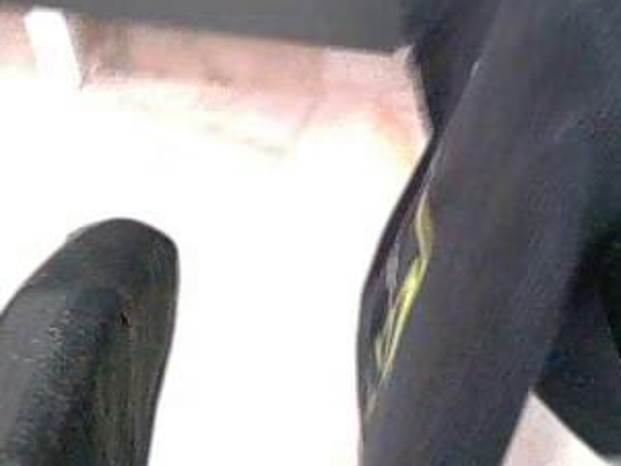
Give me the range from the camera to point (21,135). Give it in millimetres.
935 mm
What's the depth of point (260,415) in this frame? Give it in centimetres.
79.1 cm
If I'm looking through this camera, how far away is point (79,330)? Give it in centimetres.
7.1 cm
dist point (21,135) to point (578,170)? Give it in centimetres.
92.2 cm
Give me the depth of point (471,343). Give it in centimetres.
8.6 cm
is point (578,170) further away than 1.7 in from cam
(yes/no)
yes
